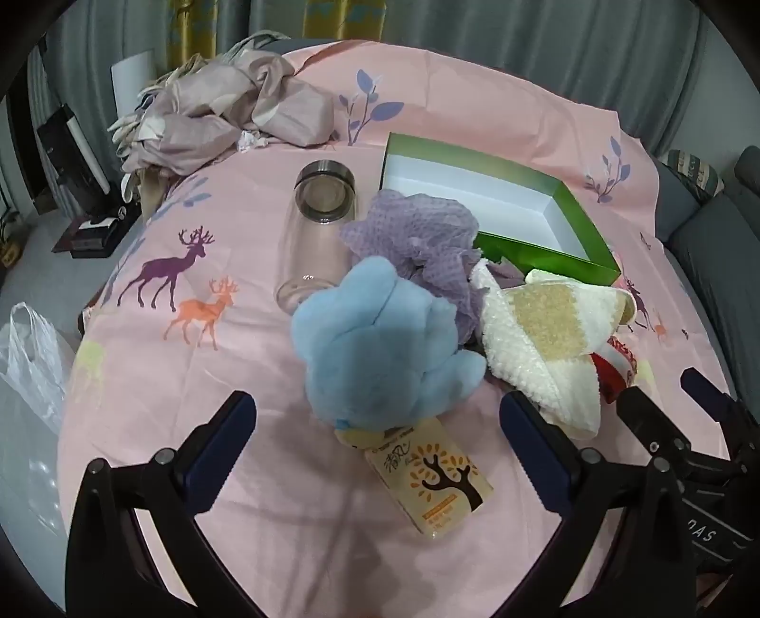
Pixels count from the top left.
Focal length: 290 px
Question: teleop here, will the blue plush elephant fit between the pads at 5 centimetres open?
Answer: Nope.

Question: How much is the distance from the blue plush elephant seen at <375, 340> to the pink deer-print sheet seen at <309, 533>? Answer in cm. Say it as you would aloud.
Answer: Thirteen centimetres.

